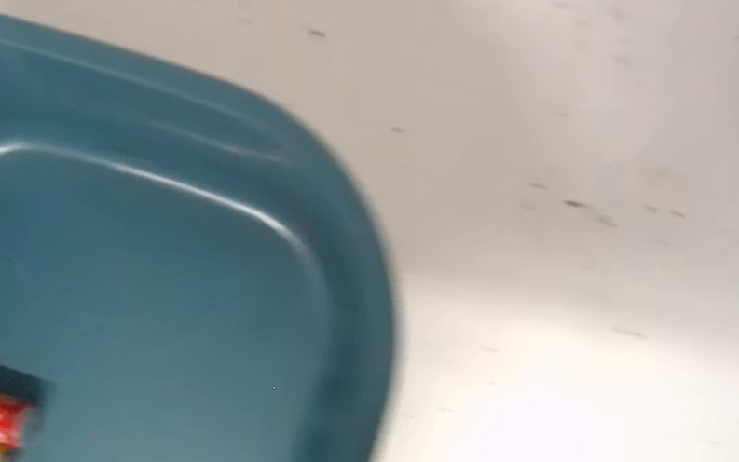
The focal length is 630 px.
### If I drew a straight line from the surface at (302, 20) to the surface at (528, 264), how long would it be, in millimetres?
About 92 millimetres, straight-line.

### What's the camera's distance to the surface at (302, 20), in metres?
0.194 metres or so.

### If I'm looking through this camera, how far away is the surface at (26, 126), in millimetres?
About 185 millimetres from the camera.

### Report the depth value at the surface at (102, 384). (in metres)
It's 0.181 metres away.

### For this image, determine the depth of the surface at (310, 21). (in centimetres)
It's roughly 19.5 centimetres from the lens.

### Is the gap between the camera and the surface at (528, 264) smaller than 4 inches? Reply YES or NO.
NO

